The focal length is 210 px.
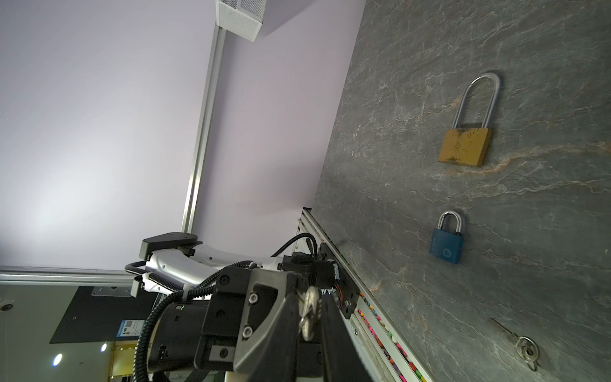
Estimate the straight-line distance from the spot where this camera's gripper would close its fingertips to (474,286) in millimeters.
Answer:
267

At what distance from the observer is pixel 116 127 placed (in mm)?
583

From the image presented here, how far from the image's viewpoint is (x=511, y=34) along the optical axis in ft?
0.874

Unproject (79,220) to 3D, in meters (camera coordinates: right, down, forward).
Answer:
(-0.655, 0.099, 0.610)

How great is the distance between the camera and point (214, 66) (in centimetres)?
60.1

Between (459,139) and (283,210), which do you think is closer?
(459,139)

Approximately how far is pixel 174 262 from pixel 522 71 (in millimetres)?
552

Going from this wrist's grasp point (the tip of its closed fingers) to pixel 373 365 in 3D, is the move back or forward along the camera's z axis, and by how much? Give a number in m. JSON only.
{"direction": "back", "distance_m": 0.036}

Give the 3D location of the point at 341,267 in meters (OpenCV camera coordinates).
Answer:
(0.077, 0.187, 0.511)

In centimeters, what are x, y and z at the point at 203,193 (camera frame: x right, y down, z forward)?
(-34.0, 2.9, 69.1)

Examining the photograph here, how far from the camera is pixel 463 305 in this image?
0.872 ft

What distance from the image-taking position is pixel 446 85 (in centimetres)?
34.0

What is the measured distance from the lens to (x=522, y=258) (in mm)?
222

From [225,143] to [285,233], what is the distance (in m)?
0.371

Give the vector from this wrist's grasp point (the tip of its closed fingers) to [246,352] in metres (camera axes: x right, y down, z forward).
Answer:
(-0.021, 0.004, -0.020)

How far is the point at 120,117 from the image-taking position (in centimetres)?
58.1

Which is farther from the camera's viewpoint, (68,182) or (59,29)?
(68,182)

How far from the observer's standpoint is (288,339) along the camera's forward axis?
62mm

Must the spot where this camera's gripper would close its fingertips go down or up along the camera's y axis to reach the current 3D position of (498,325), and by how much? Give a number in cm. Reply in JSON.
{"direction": "down", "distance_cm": 9.3}

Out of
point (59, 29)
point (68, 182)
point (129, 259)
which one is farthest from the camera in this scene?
point (129, 259)

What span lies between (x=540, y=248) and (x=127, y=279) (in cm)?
96.6

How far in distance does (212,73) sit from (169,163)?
0.279 m

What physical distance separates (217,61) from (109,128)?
33.6 cm

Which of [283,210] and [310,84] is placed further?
[283,210]

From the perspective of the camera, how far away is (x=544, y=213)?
21.2cm

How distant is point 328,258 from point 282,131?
40.3 centimetres

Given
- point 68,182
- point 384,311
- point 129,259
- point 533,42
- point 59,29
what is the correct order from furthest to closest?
point 129,259, point 68,182, point 59,29, point 384,311, point 533,42
